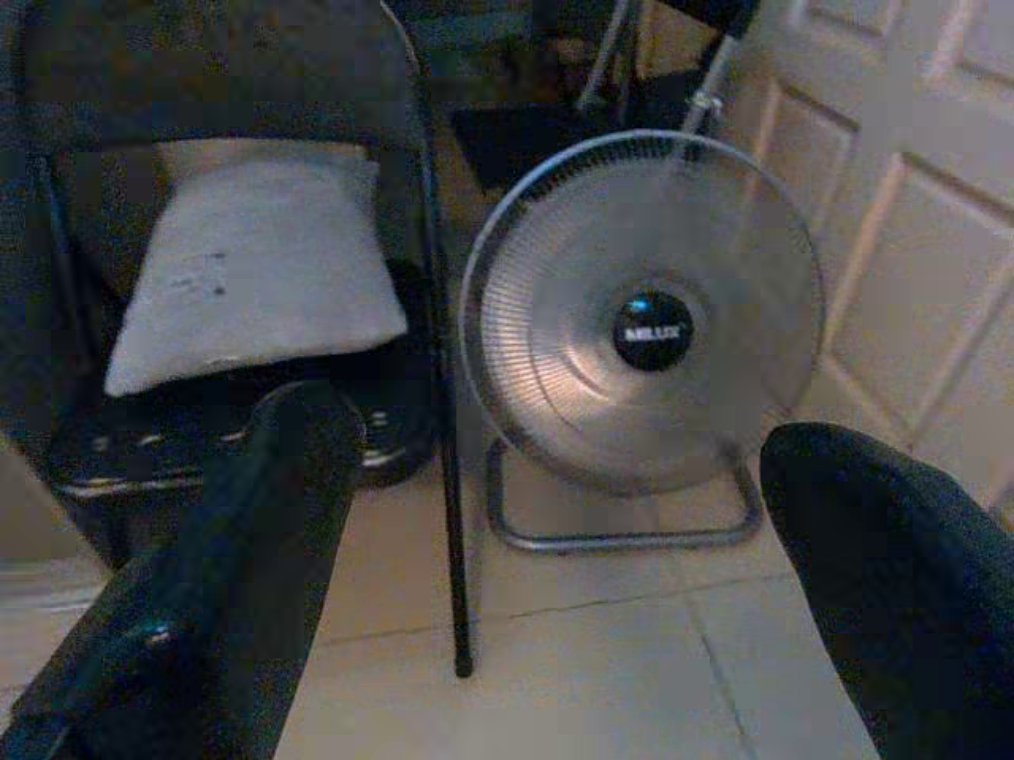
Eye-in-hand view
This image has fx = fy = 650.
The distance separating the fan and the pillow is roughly 0.407 meters.
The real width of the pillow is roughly 0.240 meters.
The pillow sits 0.634 meters from the camera.
